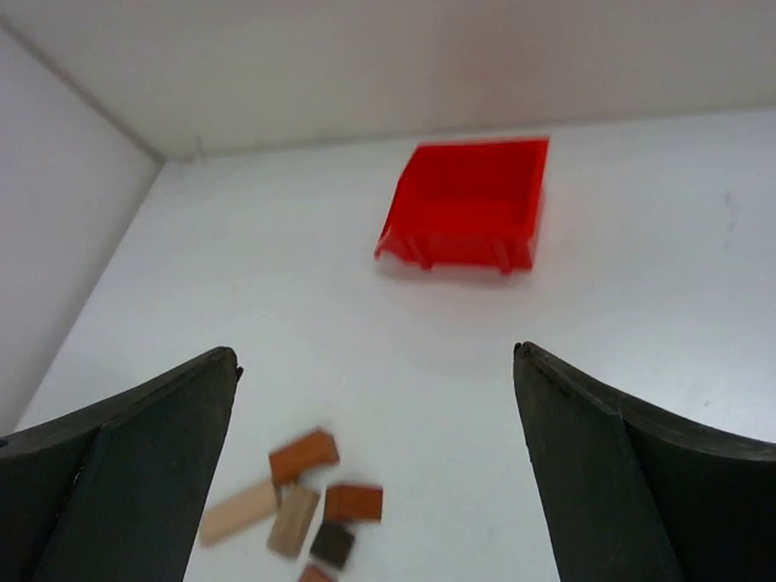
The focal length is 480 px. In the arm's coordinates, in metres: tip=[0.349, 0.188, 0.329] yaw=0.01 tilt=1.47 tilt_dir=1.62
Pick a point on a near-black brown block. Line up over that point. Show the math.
Near-black brown block: at (332, 545)
Spot straight below the gripper: (520, 513)
Gap right in the picture: about -0.159 m
Gap up in the picture: about -0.017 m
Picture right, in the arm's axes = (cos(yaw), sin(yaw)) = (cos(0.01), sin(0.01)) = (1.000, 0.010)
Picture up, in the arm's axes = (-sin(yaw), cos(yaw)) = (-0.010, 1.000)
Move = gap right * picture right + gap up * picture up = -0.159 * (1.000, 0.010) + (-0.017) * (-0.010, 1.000) = (-0.159, -0.019) m
New position = tip + move = (0.349, 0.188) + (-0.159, -0.019) = (0.190, 0.169) m
Distance to move = sqrt((-0.159)^2 + (-0.019)^2) = 0.160 m
Lined up already (within 0.02 m)? 0.160 >= 0.02, so no
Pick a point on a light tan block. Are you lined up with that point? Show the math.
Light tan block: at (246, 508)
Spot straight below the gripper: (520, 513)
Gap right in the picture: about -0.255 m
Gap up in the picture: about 0.018 m
Picture right, in the arm's axes = (cos(yaw), sin(yaw)) = (cos(0.01), sin(0.01)) = (1.000, 0.010)
Picture up, in the arm's axes = (-sin(yaw), cos(yaw)) = (-0.010, 1.000)
Move = gap right * picture right + gap up * picture up = -0.255 * (1.000, 0.010) + 0.018 * (-0.010, 1.000) = (-0.255, 0.015) m
New position = tip + move = (0.349, 0.188) + (-0.255, 0.015) = (0.094, 0.203) m
Distance to move = sqrt((-0.255)^2 + 0.015^2) = 0.255 m
Lined up (within 0.02 m)? 0.255 >= 0.02, so no
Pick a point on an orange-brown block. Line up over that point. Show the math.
Orange-brown block: at (311, 451)
Spot straight below the gripper: (520, 513)
Gap right in the picture: about -0.179 m
Gap up in the picture: about 0.061 m
Picture right, in the arm's axes = (cos(yaw), sin(yaw)) = (cos(0.01), sin(0.01)) = (1.000, 0.010)
Picture up, in the arm's axes = (-sin(yaw), cos(yaw)) = (-0.010, 1.000)
Move = gap right * picture right + gap up * picture up = -0.179 * (1.000, 0.010) + 0.061 * (-0.010, 1.000) = (-0.180, 0.059) m
New position = tip + move = (0.349, 0.188) + (-0.180, 0.059) = (0.169, 0.247) m
Distance to move = sqrt((-0.180)^2 + 0.059^2) = 0.189 m
Lined up already (within 0.02 m)? 0.189 >= 0.02, so no
